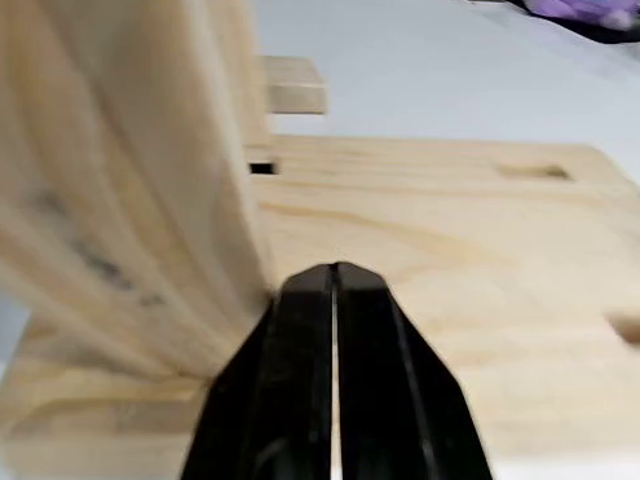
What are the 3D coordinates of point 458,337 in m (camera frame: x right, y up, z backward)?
(0.048, -0.034, -0.136)

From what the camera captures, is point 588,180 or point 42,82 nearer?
point 42,82

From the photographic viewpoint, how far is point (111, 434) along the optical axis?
104mm

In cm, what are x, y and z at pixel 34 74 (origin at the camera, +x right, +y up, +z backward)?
(-4.3, 2.5, -6.0)

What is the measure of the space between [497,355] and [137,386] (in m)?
0.116

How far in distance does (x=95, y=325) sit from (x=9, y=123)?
45mm

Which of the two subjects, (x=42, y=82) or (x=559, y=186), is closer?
(x=42, y=82)

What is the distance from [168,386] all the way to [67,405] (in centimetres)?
2.7

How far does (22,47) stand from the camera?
5.7cm

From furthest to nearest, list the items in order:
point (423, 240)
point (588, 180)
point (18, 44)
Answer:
point (588, 180)
point (423, 240)
point (18, 44)

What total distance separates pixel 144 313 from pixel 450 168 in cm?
17.9

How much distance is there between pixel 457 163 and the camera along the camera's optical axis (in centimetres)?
22.4

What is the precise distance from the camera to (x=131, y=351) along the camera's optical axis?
10.1 centimetres

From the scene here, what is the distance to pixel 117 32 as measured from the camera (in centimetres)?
6.0

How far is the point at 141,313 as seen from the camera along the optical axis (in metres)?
0.091

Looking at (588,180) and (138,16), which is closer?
(138,16)

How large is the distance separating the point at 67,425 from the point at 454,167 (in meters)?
0.205

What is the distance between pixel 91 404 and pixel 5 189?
0.067m

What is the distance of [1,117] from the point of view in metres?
0.062

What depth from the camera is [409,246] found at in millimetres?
167

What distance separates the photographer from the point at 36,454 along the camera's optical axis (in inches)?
3.98

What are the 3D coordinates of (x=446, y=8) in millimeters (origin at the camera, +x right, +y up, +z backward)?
(155, 282, -496)

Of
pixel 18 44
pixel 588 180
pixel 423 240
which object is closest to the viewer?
pixel 18 44
